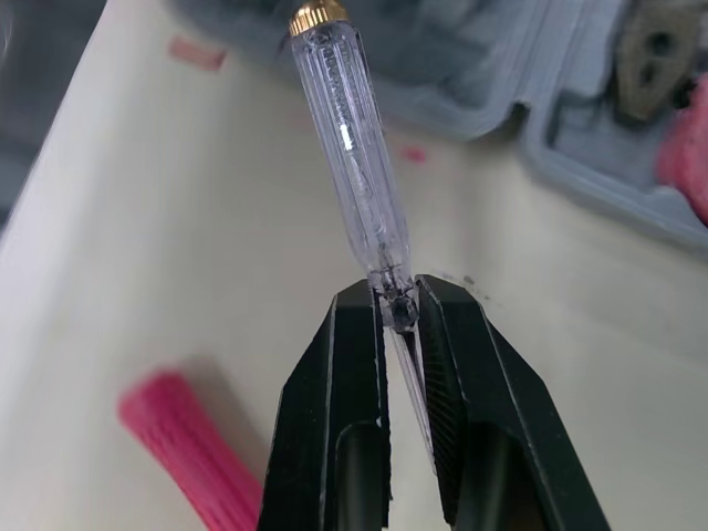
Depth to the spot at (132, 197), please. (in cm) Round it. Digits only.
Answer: 16
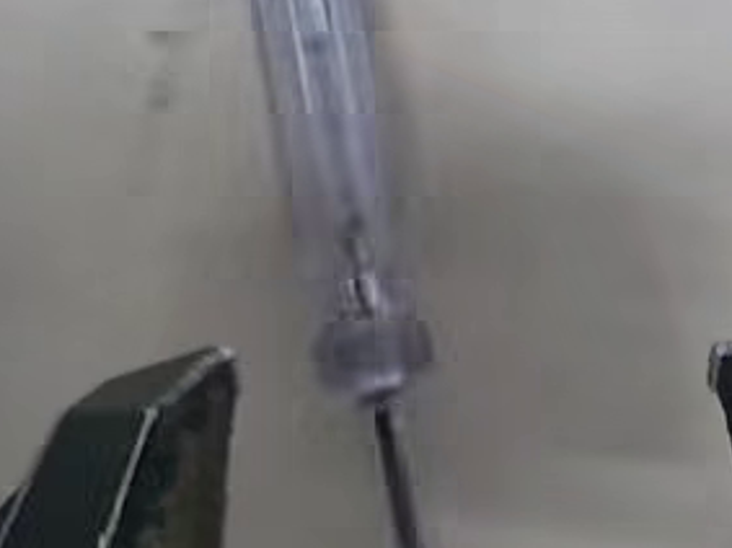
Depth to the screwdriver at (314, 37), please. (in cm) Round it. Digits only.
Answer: 13
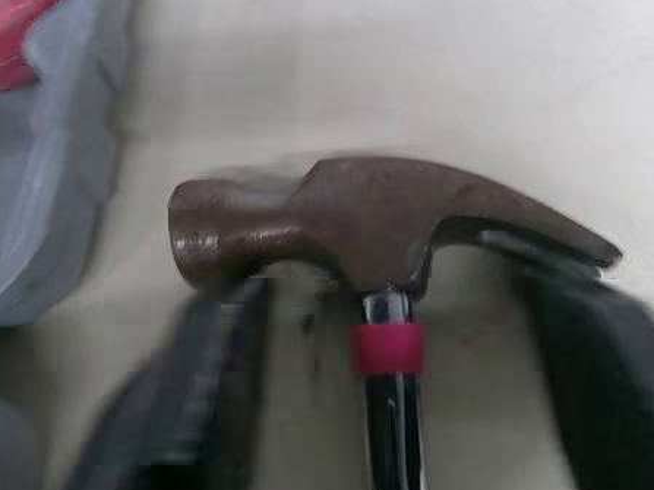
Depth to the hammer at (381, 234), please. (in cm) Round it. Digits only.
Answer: 9
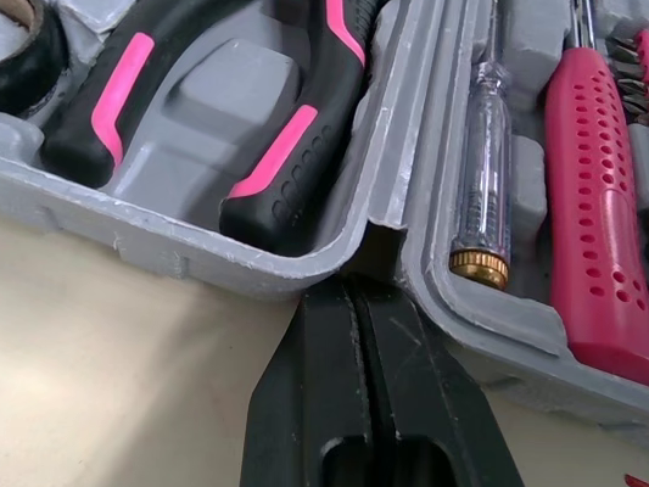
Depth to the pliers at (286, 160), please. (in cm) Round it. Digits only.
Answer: 9
